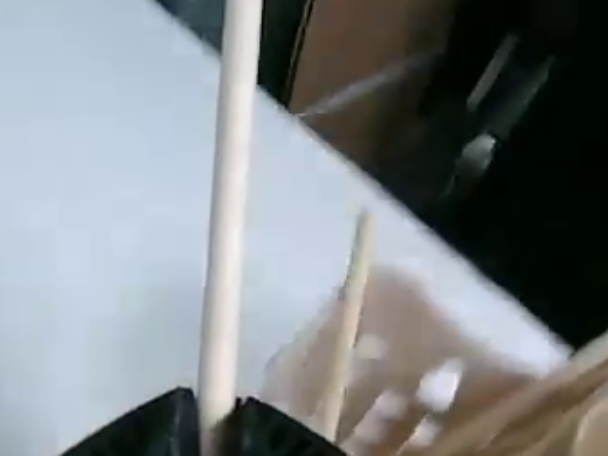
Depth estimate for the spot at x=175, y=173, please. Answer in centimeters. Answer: 47.4 cm
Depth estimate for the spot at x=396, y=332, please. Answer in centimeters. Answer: 25.1 cm
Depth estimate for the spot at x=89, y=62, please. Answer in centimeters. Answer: 51.4 cm
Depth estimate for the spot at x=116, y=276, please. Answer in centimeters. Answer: 41.1 cm
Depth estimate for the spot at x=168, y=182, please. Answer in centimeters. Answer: 46.7 cm
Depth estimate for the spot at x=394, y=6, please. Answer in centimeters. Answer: 132.9 cm
